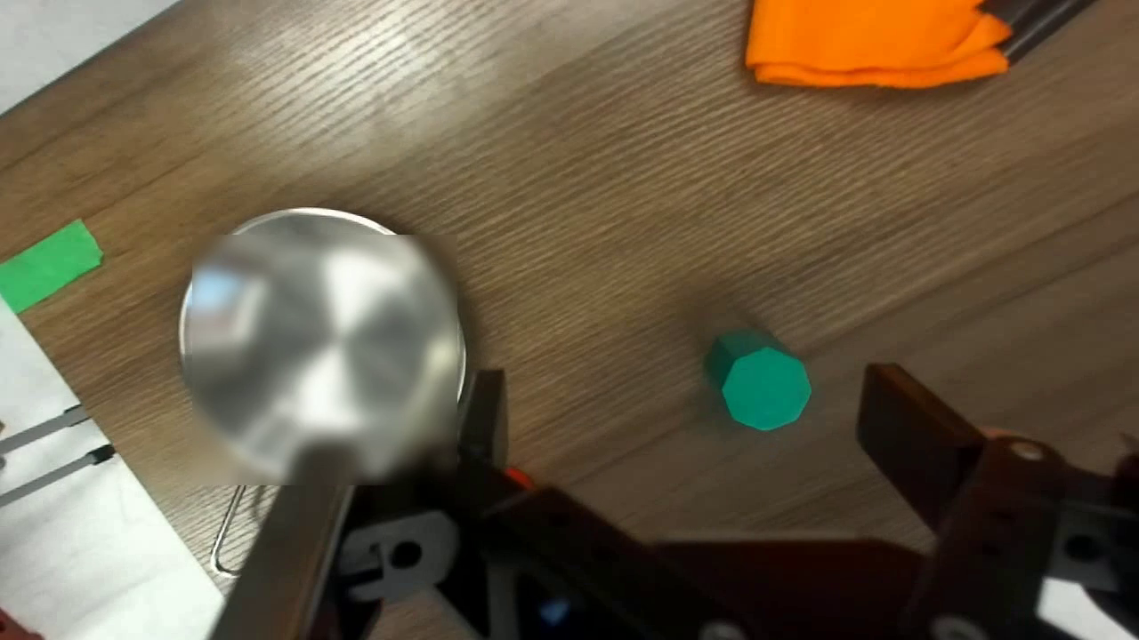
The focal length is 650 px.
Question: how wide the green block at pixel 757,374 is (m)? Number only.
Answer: 0.037

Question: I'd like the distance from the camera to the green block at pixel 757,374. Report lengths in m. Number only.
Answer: 0.295

